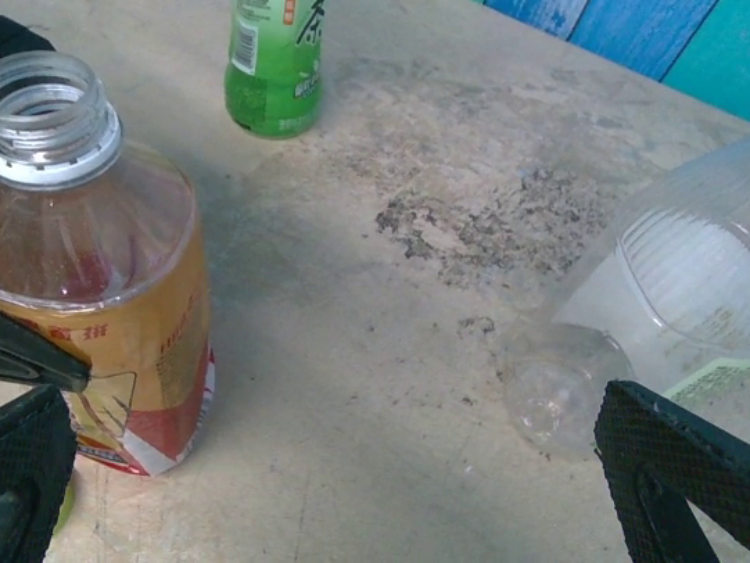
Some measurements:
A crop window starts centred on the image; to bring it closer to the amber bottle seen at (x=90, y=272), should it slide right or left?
left
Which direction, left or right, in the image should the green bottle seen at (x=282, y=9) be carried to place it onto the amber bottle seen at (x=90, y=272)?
left
